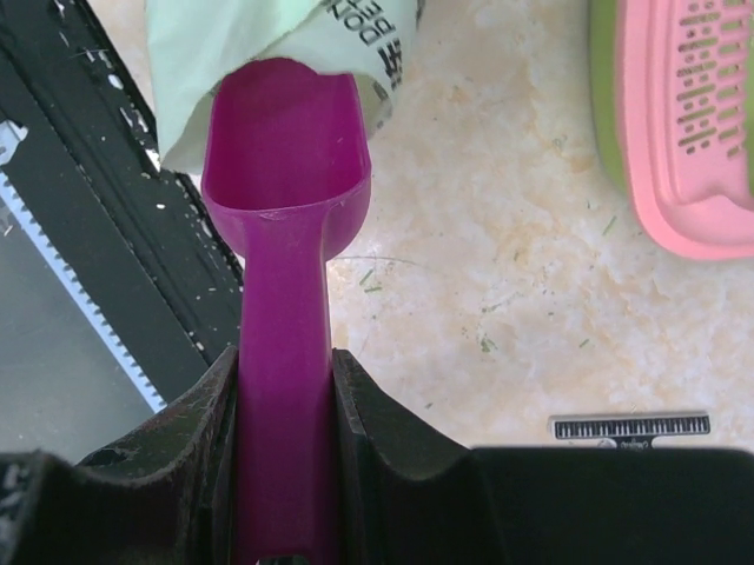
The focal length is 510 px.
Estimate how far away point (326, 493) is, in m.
0.106
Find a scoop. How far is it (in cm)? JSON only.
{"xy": [286, 171], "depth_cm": 19.6}
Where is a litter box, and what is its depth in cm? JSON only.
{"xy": [696, 87], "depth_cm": 29.0}
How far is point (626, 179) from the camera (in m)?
0.322
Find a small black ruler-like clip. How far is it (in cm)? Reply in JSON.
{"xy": [623, 430], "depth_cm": 46.7}
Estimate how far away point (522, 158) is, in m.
0.396
